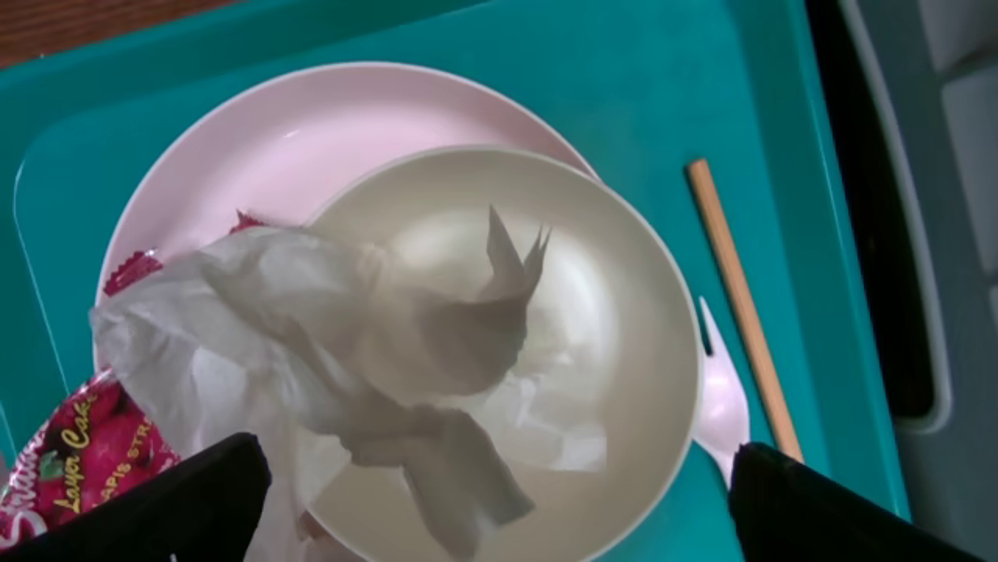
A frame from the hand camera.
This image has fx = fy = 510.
- end effector advance needed to reach the napkin at column 275, row 319: 4.4 cm
- the teal tray at column 671, row 83 range from camera: 17.6 cm
- gripper lateral delta to the napkin at column 275, row 319: left by 5.9 cm
- left or right from the gripper to the teal tray at column 671, row 83: right
